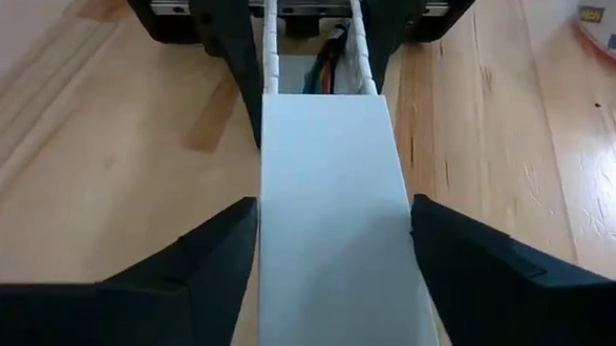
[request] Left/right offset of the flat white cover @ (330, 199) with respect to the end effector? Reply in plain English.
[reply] Roughly 0.2 inches to the left.
